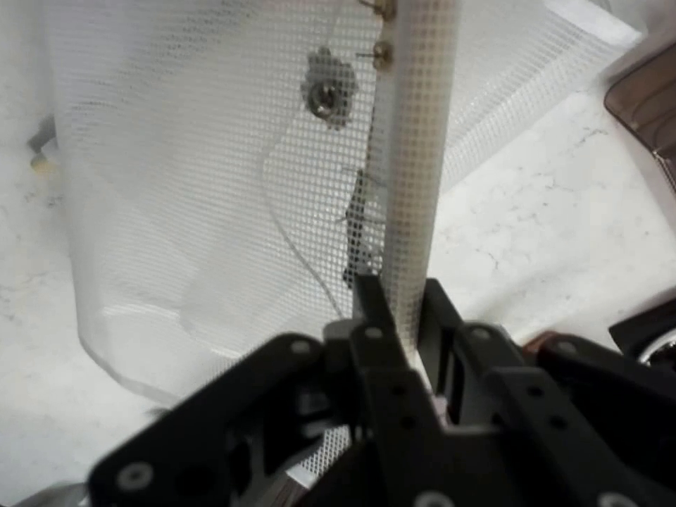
Depth estimate for the point at (x=9, y=381), please. [centimeters] A rough figure will do. Say it as you would aloud.
forty-three centimetres
Which one is deeper in the image, the point at (x=363, y=340) or the point at (x=132, y=62)?
the point at (x=132, y=62)
Looking at this photo, what's the depth of the point at (x=534, y=395)? [centimeters] A rough figure will do. Say it as you would aloud.
ten centimetres
Nearer to camera: the point at (x=453, y=320), or the point at (x=658, y=381)?
the point at (x=658, y=381)
Compute the depth of the point at (x=205, y=408) in camera coordinates. [centimeters] A rough figure will do. Say it as you would aloud.
ten centimetres
